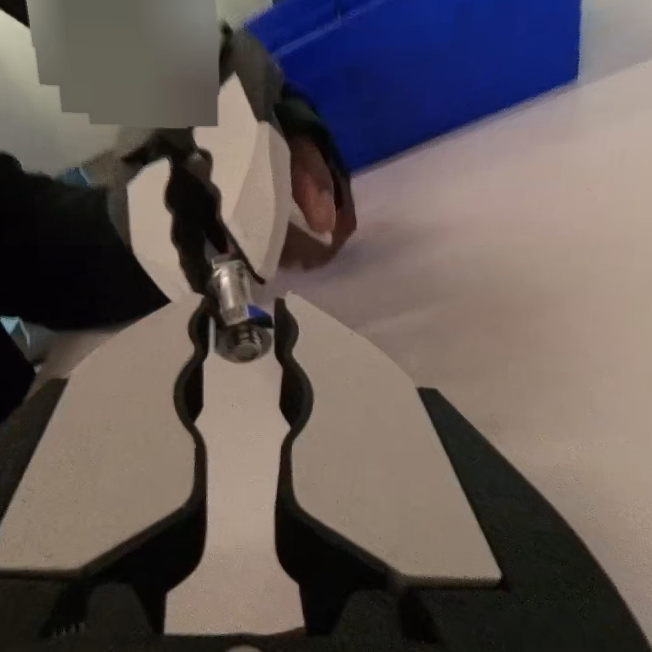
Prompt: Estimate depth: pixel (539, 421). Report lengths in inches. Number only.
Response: 7.6

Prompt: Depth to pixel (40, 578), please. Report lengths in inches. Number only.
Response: 2.2

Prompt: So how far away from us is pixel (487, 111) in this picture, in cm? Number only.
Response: 36.5

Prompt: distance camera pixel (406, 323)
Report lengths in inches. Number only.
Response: 9.9

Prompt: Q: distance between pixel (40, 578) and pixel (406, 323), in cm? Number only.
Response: 21.2

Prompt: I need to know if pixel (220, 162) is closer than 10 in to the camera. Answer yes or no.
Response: Yes

